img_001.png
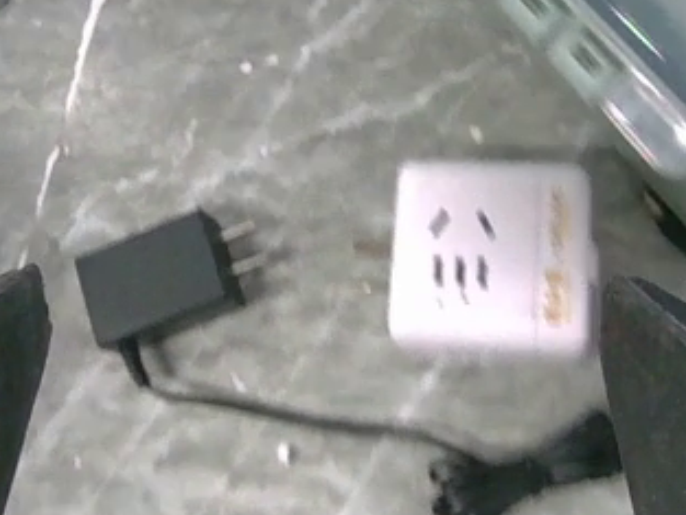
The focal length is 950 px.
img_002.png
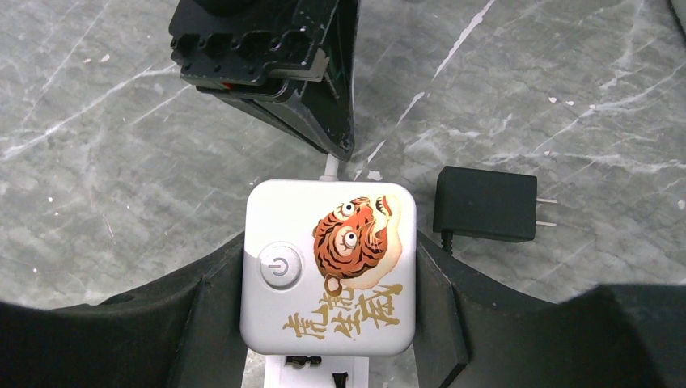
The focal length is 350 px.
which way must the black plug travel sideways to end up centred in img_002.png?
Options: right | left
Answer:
left
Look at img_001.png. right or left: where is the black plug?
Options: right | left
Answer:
left
